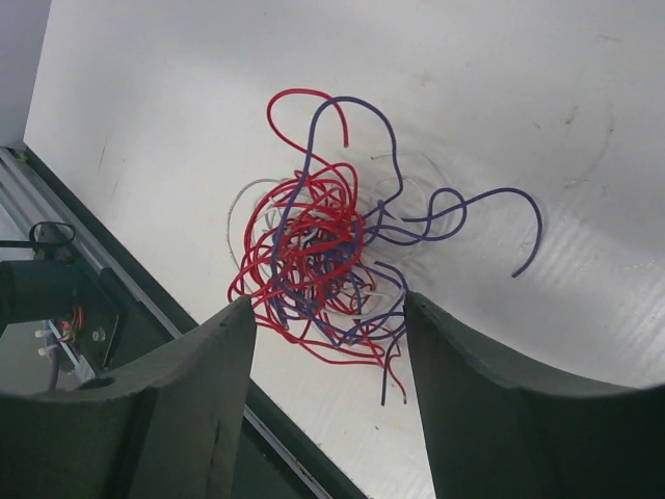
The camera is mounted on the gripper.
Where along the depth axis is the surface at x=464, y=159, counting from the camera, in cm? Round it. 21
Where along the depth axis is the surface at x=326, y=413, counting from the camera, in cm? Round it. 26
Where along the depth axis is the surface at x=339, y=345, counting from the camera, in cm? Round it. 25
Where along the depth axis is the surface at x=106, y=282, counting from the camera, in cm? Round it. 39
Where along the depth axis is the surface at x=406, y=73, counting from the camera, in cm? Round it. 23
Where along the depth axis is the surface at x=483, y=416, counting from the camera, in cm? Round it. 7
